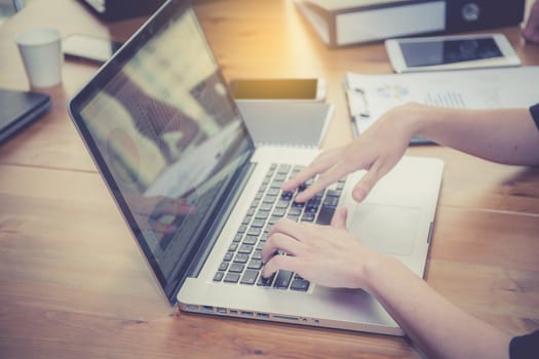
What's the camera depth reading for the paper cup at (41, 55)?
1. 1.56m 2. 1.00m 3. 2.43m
1. 1.56m

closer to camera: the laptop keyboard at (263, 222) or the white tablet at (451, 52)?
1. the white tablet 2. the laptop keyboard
2. the laptop keyboard

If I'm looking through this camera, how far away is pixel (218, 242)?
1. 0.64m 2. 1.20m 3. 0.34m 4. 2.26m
2. 1.20m

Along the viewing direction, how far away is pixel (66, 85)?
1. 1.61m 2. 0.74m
1. 1.61m

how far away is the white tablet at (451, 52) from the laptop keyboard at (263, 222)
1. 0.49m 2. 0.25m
1. 0.49m

